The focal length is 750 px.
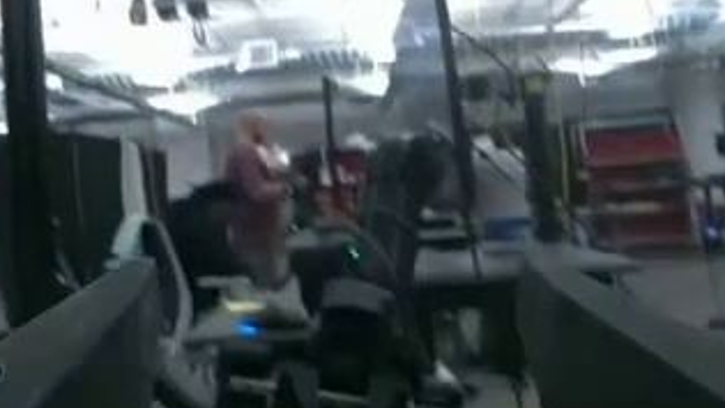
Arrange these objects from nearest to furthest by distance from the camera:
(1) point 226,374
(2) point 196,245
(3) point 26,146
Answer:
(1) point 226,374, (3) point 26,146, (2) point 196,245

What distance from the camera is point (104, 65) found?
4.654 meters

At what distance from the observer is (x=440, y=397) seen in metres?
0.594

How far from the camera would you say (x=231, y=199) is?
3.648 meters

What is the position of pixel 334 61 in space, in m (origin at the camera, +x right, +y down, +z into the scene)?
(-0.189, -0.913, 4.721)

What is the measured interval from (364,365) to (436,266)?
881 millimetres

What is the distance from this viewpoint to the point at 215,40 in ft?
15.584

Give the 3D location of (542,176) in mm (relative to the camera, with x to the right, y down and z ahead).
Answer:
(390, -65, 1713)

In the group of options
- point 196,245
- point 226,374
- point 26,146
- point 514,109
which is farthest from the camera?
point 196,245

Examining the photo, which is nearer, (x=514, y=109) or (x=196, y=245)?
(x=514, y=109)

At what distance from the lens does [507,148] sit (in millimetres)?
1691

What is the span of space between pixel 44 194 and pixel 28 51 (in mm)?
154

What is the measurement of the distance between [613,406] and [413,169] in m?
0.759

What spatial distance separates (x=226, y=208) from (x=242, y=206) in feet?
0.265

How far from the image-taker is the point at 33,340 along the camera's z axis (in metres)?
0.074

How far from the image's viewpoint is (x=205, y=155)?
4813mm

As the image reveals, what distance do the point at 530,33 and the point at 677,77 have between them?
897 millimetres

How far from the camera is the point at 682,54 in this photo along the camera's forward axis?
4701mm

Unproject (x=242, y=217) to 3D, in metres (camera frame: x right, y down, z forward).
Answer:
(-0.601, 0.065, 3.656)

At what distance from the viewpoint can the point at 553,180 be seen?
1.737 meters

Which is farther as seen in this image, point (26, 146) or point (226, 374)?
point (26, 146)

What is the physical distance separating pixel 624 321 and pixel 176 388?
74.6 cm
